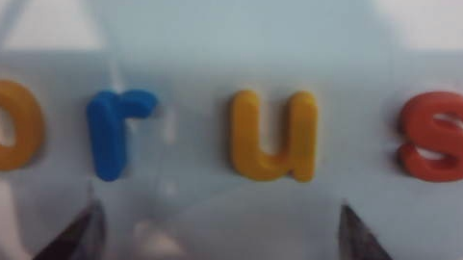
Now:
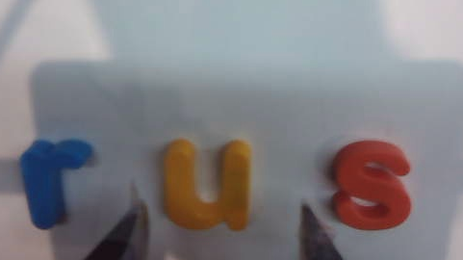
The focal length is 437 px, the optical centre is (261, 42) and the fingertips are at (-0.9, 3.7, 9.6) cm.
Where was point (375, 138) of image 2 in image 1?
[444, 89]
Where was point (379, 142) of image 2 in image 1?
[449, 93]
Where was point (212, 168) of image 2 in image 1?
[277, 119]
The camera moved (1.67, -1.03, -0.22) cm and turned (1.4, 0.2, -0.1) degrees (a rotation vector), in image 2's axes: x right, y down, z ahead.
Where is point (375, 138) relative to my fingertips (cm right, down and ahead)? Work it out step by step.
In image 1: (444, 89)
Lens distortion: small
Corrected for the turn = (444, 89) rotated by (-1.4, -0.2, 0.1) degrees = (443, 100)
Parallax in x = 443 − 375 = 68 px
Pixels from centre = 443 − 261 = 182 px
Depth = (focal length × move right − pixels from centre × move ahead) / parallax = (437 × 1.67 − 182 × (-0.22)) / 68 = (729.79 − (-40.04)) / 68 = 769.83 / 68 = 11.3 cm
Right of the camera = (x − centre x) × depth / focal length = (375 − 261) × 11.3 / 437 = 2.9 cm
Down from the camera = (y − centre y) × depth / focal length = (138 − 42) × 11.3 / 437 = 2.5 cm
Offset = (right, down, depth) − fingertips = (2.9, 2.5, 11.3) − (-0.9, 3.7, 9.6) = (3.8, -1.2, 1.7) cm
Would closing now pinch that exact spot? no
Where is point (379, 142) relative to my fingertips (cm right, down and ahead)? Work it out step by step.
In image 1: (449, 93)
Lens distortion: small
Corrected for the turn = (449, 93) rotated by (-1.4, -0.2, 0.1) degrees = (448, 104)
Parallax in x = 448 − 379 = 69 px
Pixels from centre = 448 − 261 = 187 px
Depth = (focal length × move right − pixels from centre × move ahead) / parallax = (437 × 1.67 − 187 × (-0.22)) / 69 = (729.79 − (-41.14)) / 69 = 770.93 / 69 = 11.2 cm
Right of the camera = (x − centre x) × depth / focal length = (379 − 261) × 11.2 / 437 = 3.0 cm
Down from the camera = (y − centre y) × depth / focal length = (142 − 42) × 11.2 / 437 = 2.6 cm
Offset = (right, down, depth) − fingertips = (3.0, 2.6, 11.2) − (-0.9, 3.7, 9.6) = (3.9, -1.1, 1.6) cm
Would closing now pinch that exact spot? no
